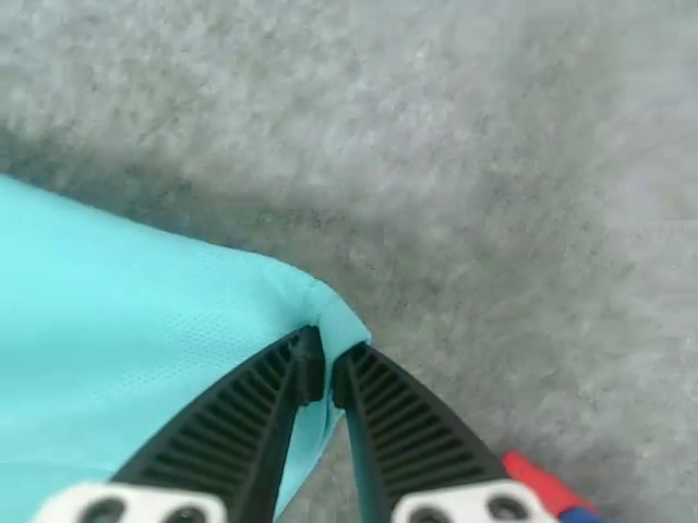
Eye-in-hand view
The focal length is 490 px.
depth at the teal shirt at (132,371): 5.7 inches
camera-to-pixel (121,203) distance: 6.9 inches
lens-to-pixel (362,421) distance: 3.8 inches
